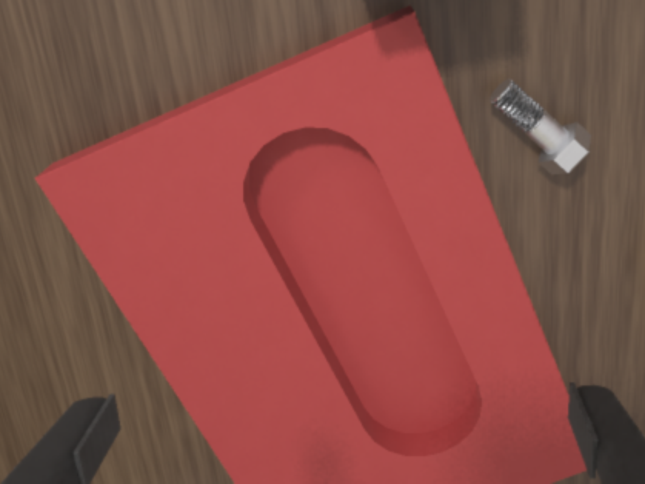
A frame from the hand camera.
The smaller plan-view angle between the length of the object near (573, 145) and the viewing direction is 56 deg.
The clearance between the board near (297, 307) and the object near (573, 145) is 0.5 inches.
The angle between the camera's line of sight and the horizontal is 65 deg.
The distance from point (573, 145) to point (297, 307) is 4.2 inches.
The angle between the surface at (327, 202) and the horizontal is 0 deg.
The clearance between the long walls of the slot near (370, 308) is 1.8 inches.
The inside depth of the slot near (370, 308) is 0.5 inches.
